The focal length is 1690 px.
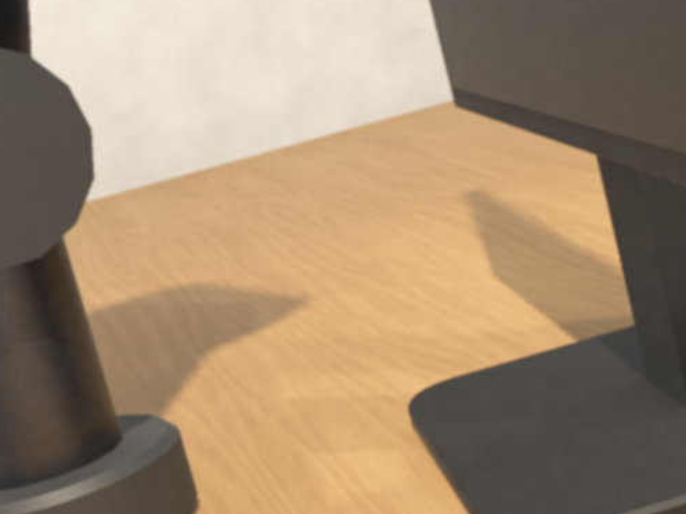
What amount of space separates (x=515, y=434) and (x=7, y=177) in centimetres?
21.1

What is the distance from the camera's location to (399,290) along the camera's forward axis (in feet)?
3.27

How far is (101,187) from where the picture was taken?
6.187 feet

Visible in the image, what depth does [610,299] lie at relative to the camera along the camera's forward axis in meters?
0.85

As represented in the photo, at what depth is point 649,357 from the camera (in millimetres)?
653

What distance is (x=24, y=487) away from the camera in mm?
650

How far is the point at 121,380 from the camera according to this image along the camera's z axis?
0.95 meters

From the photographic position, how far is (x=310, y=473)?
692mm

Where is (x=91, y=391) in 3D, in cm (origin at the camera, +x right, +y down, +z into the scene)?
(-9.7, 5.2, 66.3)

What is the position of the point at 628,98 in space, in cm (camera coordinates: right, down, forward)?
(9.3, -5.1, 54.4)

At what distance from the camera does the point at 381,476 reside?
66.4 centimetres

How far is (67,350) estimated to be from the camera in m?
0.65

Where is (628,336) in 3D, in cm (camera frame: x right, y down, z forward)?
(12.5, 3.5, 73.1)

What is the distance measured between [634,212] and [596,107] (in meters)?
0.05
